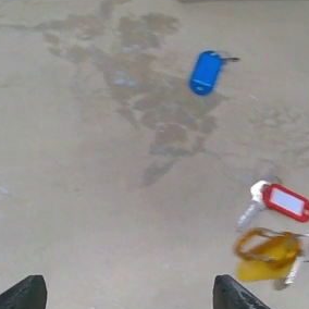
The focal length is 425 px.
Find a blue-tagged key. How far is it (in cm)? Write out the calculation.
Pixel: (207, 70)
Opposite edges: (197, 59), (218, 77)
Apparent span = √((218 − 197)² + (77 − 59)²) = 28 px
Physical span ≈ 2.5 cm
Depth = focal length × physical span / apparent span = 425 × 2.5 / 28 = 37.9 cm
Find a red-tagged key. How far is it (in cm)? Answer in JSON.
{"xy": [280, 201], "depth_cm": 35.8}
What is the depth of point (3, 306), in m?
0.110
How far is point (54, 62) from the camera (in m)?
0.354
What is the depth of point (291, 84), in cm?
40.4
